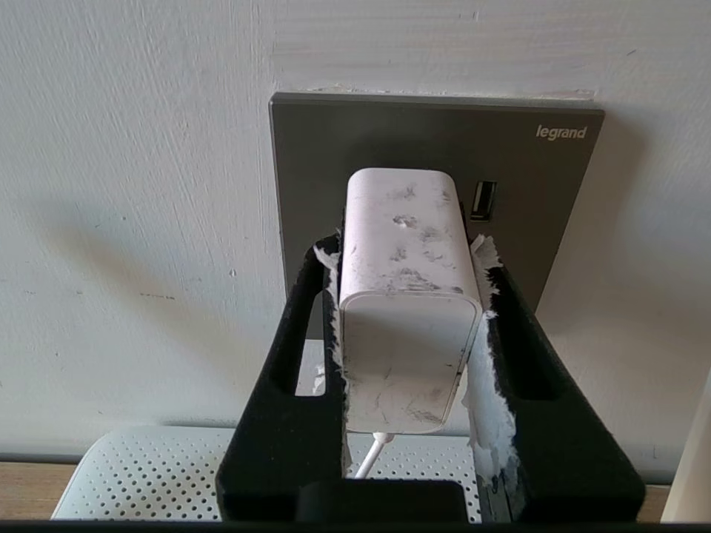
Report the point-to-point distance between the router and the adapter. 0.179 m
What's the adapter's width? 0.029 m
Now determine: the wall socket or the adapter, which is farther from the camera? The wall socket
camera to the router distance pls 0.214 m
